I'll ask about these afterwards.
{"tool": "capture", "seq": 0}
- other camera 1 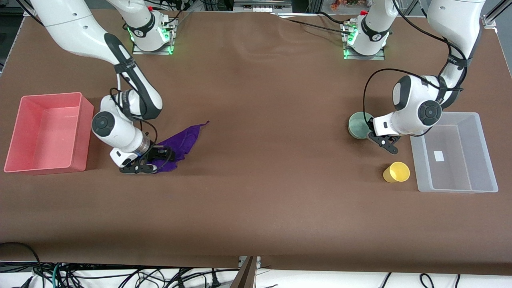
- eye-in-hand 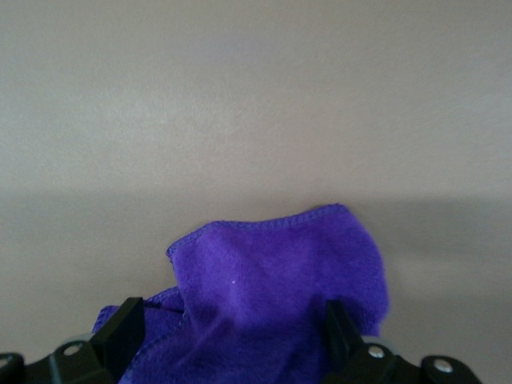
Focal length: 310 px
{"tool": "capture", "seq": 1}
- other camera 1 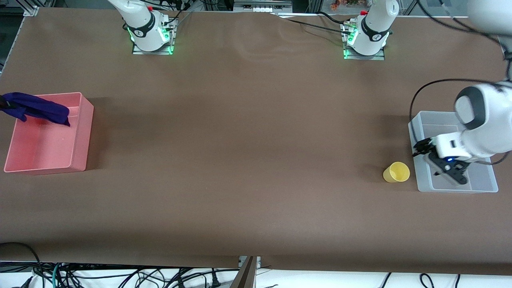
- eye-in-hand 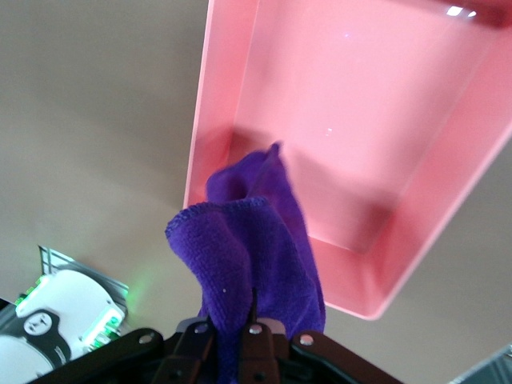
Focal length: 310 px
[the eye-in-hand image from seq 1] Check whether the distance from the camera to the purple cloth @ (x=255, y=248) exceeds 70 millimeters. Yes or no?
Yes
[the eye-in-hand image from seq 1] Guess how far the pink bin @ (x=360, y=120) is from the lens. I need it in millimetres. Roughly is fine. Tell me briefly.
The range from the camera to the pink bin @ (x=360, y=120) is 344 millimeters.
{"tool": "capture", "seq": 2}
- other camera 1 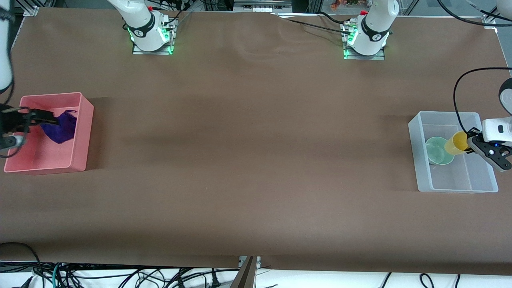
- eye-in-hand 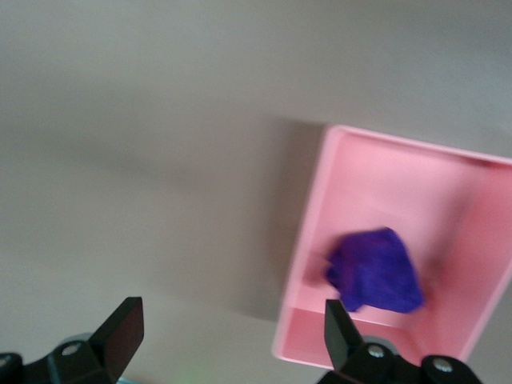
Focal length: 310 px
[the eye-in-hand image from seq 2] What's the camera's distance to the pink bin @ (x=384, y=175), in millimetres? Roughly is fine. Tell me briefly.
From where the picture was taken, the pink bin @ (x=384, y=175) is about 428 millimeters away.
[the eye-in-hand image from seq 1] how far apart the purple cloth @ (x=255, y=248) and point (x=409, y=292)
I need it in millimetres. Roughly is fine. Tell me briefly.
The segment joining the purple cloth @ (x=255, y=248) and point (x=409, y=292) has a length of 389 millimeters.
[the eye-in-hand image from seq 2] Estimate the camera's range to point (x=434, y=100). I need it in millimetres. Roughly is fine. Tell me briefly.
From where the picture was taken, point (x=434, y=100) is about 391 millimeters away.
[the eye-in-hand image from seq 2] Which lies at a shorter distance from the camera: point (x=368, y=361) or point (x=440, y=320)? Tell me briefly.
In the depth comparison of point (x=368, y=361) and point (x=440, y=320), the closer one is point (x=368, y=361).
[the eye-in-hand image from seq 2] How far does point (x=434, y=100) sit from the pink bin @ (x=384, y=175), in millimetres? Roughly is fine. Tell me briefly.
Between the pink bin @ (x=384, y=175) and point (x=434, y=100), the distance is 112 millimeters.
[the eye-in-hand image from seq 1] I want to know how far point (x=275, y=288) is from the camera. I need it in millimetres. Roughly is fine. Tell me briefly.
In camera coordinates, point (x=275, y=288) has a depth of 143 millimeters.
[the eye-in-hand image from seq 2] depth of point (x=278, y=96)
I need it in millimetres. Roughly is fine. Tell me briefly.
Along the camera's viewing axis, point (x=278, y=96) is 404 millimeters out.
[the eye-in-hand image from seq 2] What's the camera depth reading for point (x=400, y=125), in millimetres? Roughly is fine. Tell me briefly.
Seen from the camera, point (x=400, y=125) lies at a depth of 405 millimeters.
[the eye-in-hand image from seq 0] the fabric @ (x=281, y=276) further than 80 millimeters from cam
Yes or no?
Yes
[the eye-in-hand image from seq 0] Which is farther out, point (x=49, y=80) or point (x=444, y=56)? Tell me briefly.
Checking point (x=49, y=80) against point (x=444, y=56), the farther from the camera turns out to be point (x=49, y=80).
